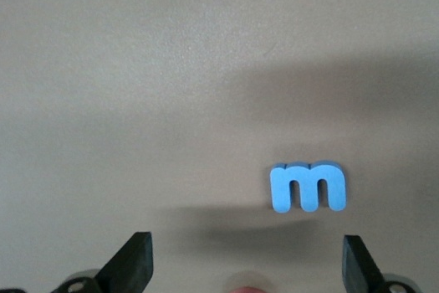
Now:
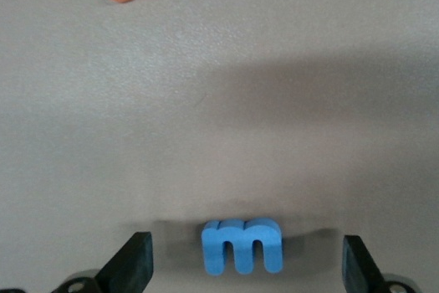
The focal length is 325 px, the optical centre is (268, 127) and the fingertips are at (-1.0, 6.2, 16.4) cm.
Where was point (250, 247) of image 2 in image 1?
[316, 185]
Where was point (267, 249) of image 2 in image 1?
[331, 188]
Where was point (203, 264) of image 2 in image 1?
[271, 204]
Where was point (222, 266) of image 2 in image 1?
[288, 204]
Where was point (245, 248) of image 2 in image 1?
[311, 186]
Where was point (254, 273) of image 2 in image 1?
[319, 211]
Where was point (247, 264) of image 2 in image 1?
[313, 202]
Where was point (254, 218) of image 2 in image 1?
[317, 161]
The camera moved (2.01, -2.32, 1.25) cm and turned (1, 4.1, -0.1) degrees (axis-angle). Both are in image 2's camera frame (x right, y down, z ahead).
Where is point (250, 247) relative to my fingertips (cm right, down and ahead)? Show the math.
Match in image 1: (316, 185)
Lens distortion: small
With the camera's turn undone = (316, 185) rotated by (-1, -4.1, 0.1) degrees = (292, 190)
Parallax in y = 190 - 247 = -57 px
Pixels from centre = 190 - 127 = 63 px
Depth = (focal length * move down - pixels from centre * move ahead) / parallax = (325 * (-2.32) - 63 * 1.25) / (-57) = (-754 - 78.75) / (-57) = -832.75 / (-57) = 14.6 cm
Right of the camera = (x - centre x) * depth / focal length = (250 - 268) * 14.6 / 325 = -0.8 cm
Down from the camera = (y - centre y) * depth / focal length = (247 - 127) * 14.6 / 325 = 5.4 cm
From the fingertips = (right, down, depth) - fingertips = (-0.8, 5.4, 14.6) - (-1.0, 6.2, 16.4) = (0.2, -0.8, -1.8) cm
Is that point where the fingertips would close? yes
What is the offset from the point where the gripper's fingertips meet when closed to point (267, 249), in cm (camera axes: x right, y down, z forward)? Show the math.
Match in image 1: (331, 188)
Lens distortion: small
With the camera's turn undone = (331, 188) rotated by (-1, -4.1, 0.1) degrees = (307, 193)
Parallax in y = 193 - 249 = -56 px
Pixels from centre = 193 - 127 = 66 px
Depth = (focal length * move down - pixels from centre * move ahead) / parallax = (325 * (-2.32) - 66 * 1.25) / (-56) = (-754 - 82.5) / (-56) = -836.5 / (-56) = 14.9 cm
Right of the camera = (x - centre x) * depth / focal length = (267 - 268) * 14.9 / 325 = 0.0 cm
Down from the camera = (y - centre y) * depth / focal length = (249 - 127) * 14.9 / 325 = 5.6 cm
From the fingertips = (right, down, depth) - fingertips = (0.0, 5.6, 14.9) - (-1.0, 6.2, 16.4) = (1.0, -0.6, -1.5) cm
Is that point where the fingertips would close? yes
